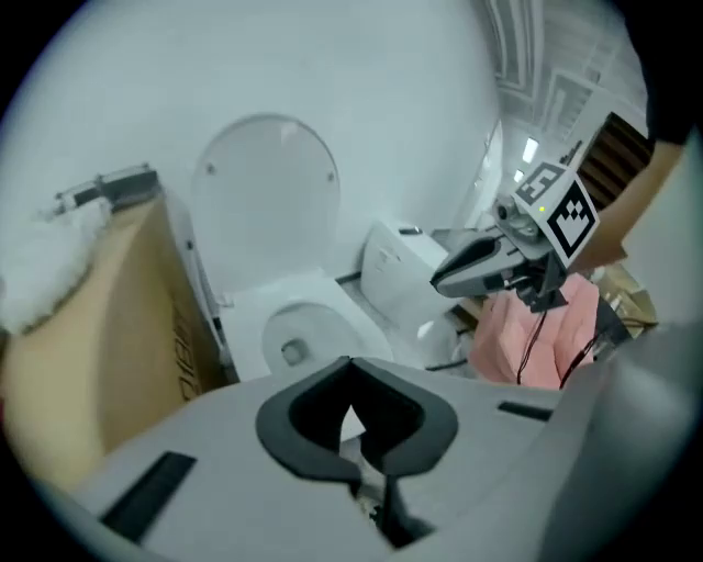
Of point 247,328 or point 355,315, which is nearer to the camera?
point 247,328

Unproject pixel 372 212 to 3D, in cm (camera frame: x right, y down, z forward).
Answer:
(12.5, -40.4, 94.1)

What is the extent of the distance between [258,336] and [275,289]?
148 mm

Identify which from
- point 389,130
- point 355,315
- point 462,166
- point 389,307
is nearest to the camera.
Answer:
point 355,315

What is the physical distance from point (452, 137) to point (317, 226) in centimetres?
151.2

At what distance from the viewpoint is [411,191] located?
1.080 m

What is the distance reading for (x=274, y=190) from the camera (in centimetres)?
32.6

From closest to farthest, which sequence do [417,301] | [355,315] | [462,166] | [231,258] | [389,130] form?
[231,258] → [355,315] → [389,130] → [417,301] → [462,166]

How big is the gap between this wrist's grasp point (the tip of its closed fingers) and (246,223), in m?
0.371

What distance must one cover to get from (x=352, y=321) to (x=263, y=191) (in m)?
0.413

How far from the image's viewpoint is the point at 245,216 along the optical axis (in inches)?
12.38

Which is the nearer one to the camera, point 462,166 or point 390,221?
point 390,221

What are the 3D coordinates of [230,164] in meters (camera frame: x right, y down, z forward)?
(-0.229, -0.218, 0.231)

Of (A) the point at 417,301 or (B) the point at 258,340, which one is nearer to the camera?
(B) the point at 258,340

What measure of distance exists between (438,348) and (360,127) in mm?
1532

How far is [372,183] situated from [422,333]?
1142 mm

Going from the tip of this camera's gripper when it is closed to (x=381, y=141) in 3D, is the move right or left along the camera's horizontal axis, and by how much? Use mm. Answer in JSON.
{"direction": "right", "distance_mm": 138}

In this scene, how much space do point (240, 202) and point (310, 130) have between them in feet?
0.729

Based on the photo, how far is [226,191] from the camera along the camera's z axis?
25.6cm

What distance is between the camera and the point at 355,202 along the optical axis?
0.803 meters

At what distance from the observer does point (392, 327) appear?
120.2 cm

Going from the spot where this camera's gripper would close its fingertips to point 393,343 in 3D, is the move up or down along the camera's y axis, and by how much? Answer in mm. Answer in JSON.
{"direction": "down", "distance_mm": 403}

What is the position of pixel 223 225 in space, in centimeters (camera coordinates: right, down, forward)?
(-26.9, -11.4, 28.7)

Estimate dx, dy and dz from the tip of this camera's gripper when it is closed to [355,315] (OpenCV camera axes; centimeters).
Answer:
(0.3, 5.7, 39.5)

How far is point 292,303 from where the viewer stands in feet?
1.516

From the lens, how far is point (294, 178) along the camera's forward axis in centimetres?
34.2

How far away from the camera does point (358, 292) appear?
4.216ft
